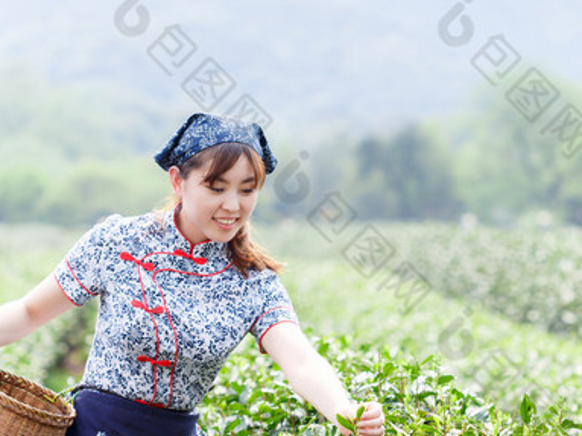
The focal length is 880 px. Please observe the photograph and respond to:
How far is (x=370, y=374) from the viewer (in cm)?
272

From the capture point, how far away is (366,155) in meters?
68.7

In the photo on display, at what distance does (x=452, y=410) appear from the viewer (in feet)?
8.11

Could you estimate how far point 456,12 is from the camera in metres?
13.4

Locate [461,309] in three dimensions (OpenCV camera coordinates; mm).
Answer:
(1675, 898, 8529)

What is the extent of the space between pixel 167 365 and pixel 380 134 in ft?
224

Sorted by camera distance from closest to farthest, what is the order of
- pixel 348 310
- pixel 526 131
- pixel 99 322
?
pixel 99 322 < pixel 348 310 < pixel 526 131

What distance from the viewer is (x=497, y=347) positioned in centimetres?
600

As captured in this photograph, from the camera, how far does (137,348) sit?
2.51 metres

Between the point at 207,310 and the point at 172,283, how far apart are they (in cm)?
13

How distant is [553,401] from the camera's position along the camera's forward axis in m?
4.56

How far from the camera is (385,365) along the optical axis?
8.76ft

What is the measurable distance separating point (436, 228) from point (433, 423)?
59.4 feet

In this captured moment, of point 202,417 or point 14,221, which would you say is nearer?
point 202,417

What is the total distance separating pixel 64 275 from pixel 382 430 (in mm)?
1062

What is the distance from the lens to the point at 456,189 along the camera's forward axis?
225 feet

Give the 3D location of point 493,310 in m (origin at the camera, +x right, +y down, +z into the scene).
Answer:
(3.06, 1.41, 13.11)

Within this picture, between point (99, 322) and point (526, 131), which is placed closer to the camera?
point (99, 322)

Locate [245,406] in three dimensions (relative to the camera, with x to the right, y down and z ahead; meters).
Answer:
(-0.15, 0.62, 2.89)

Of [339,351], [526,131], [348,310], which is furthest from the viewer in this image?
[526,131]

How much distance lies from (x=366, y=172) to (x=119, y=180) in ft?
78.4

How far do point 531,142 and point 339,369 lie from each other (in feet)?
204

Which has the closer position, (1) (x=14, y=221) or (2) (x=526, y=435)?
(2) (x=526, y=435)
